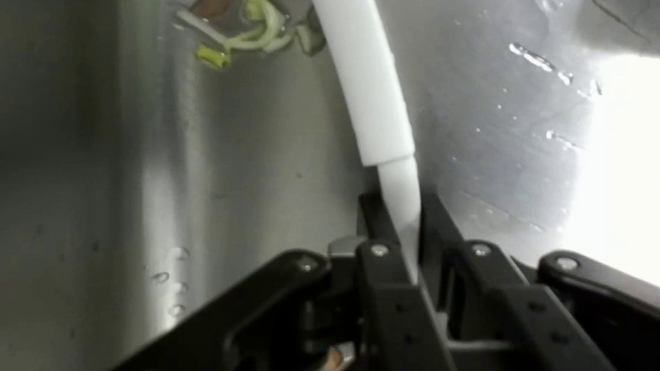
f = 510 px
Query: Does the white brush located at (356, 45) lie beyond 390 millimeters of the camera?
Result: no
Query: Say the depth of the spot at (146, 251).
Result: 188 millimeters
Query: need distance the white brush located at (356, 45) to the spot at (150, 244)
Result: 104 millimeters
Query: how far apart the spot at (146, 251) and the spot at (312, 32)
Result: 100 millimeters
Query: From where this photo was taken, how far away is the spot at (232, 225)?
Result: 188 millimeters
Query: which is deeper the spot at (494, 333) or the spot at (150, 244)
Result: the spot at (150, 244)
